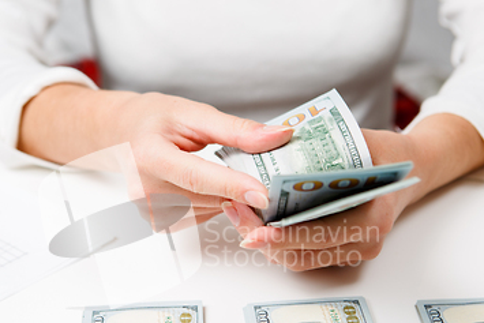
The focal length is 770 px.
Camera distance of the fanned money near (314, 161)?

47.9 cm

